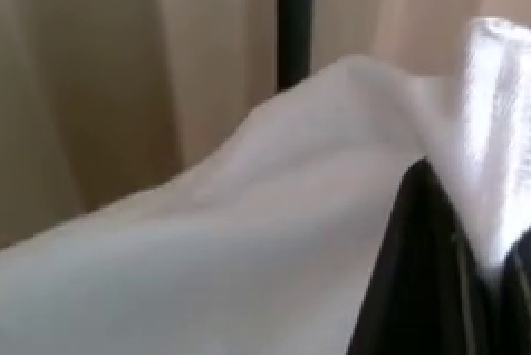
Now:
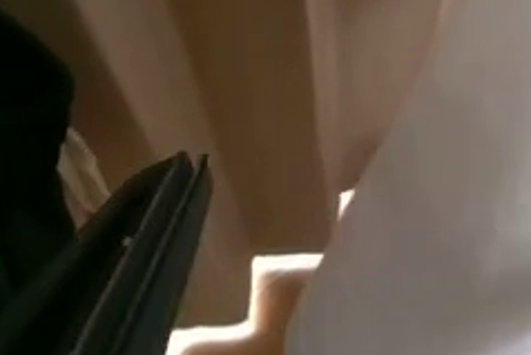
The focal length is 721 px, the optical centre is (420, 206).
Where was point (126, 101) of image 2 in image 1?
out of view
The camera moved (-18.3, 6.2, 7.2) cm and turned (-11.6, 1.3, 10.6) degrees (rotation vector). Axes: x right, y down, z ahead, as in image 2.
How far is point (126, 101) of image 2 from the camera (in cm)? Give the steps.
In image 1: out of view, so can't triangulate
Depth ≈ 61.9 cm
